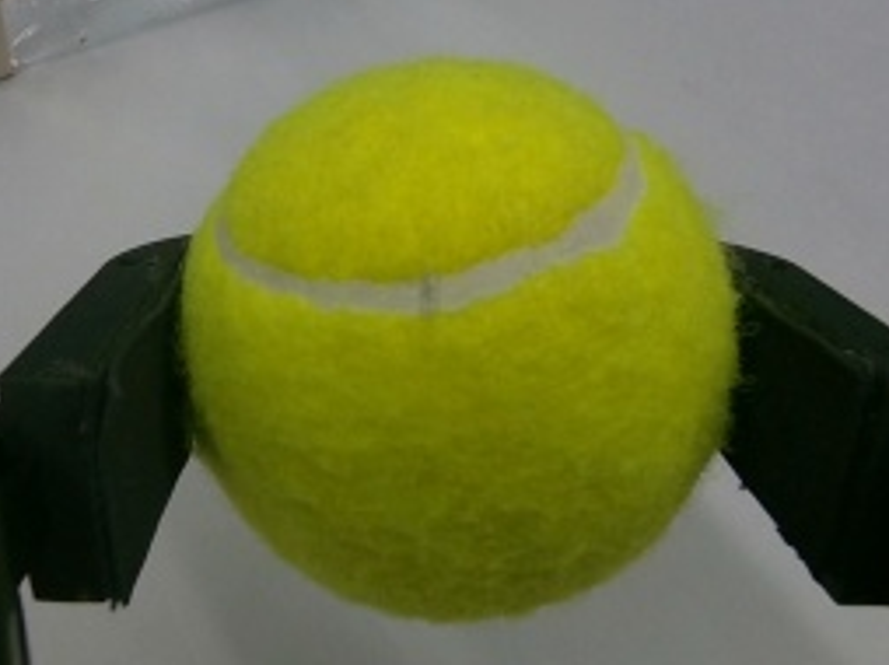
Does the width of the yellow-green tennis ball seen at x=456, y=306 exceed 8 cm? Return a boolean. false
What's the z-distance of the yellow-green tennis ball seen at x=456, y=306 from the camera? approx. 6.5 cm
